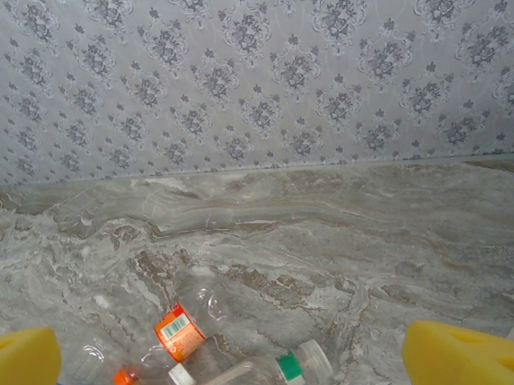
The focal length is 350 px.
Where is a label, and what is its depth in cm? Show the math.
Location: (179, 334)
Opposite edges: (164, 318), (193, 351)
Size in the image = sqrt((193 - 164)^2 + (351 - 318)^2) = 44 px
True size ≈ 5.0 cm
Distance from the camera = focal length * true size / size in the image = 350 * 5.0 / 44 = 39.8 cm
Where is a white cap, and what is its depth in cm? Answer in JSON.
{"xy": [179, 374], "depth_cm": 37.6}
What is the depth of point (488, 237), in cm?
44.1
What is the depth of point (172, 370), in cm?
37.9
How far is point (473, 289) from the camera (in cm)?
40.5
